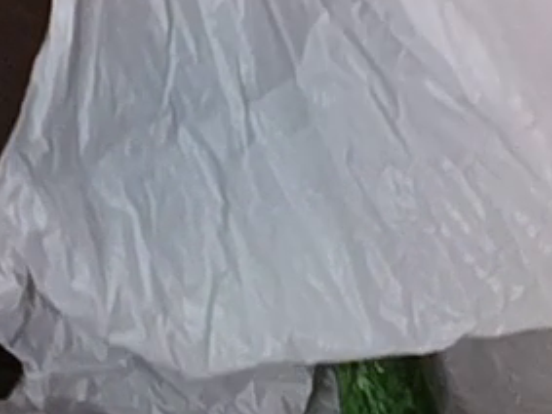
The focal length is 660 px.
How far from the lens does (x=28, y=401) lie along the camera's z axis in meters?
0.183

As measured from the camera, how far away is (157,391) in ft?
0.603

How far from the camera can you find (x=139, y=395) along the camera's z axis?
18.4cm

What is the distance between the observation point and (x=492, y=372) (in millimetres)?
182

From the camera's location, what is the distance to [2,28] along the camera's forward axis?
0.916 ft
